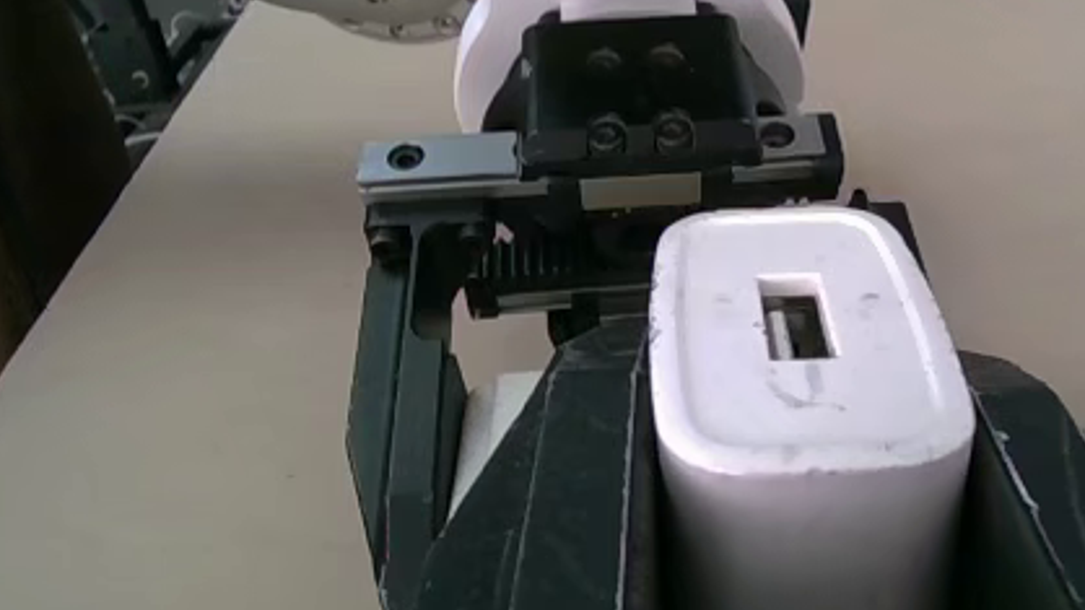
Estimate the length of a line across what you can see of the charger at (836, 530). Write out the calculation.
Physical span: about 2.0 cm
Opposite edges: (670, 530), (953, 530)
Apparent span = 953 - 670 = 283 px
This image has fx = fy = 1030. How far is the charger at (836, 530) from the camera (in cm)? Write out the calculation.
Depth = focal length * physical span / apparent span = 1030 * 2.0 / 283 = 7.3 cm
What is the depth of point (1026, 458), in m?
0.07
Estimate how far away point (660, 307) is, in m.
0.08
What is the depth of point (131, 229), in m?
0.29
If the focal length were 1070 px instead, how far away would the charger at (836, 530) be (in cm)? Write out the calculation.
Depth = focal length * physical span / apparent span = 1070 * 2.0 / 283 = 7.6 cm
